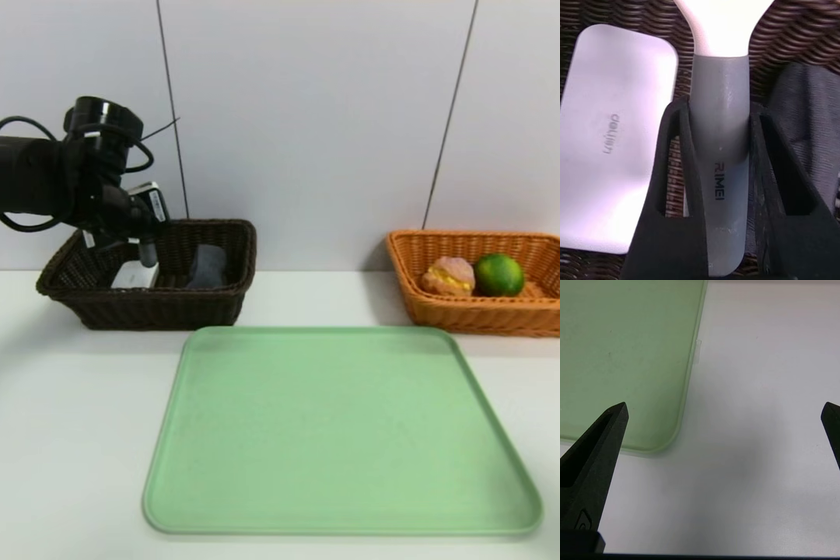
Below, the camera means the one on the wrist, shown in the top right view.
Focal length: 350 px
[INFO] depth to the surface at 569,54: 9 inches
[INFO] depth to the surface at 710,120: 5 inches
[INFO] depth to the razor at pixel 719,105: 5 inches
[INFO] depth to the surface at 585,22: 9 inches
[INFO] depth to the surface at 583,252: 8 inches
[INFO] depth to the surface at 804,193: 4 inches
